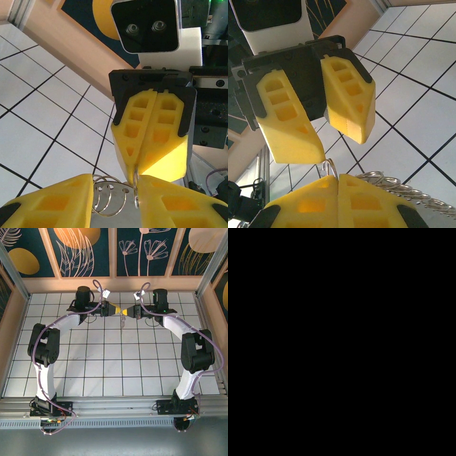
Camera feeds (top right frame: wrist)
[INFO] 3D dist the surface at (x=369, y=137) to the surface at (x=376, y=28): 0.420 meters
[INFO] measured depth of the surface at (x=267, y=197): 0.557 meters
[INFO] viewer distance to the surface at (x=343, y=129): 0.133 meters
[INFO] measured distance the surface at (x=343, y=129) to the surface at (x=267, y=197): 0.540 meters
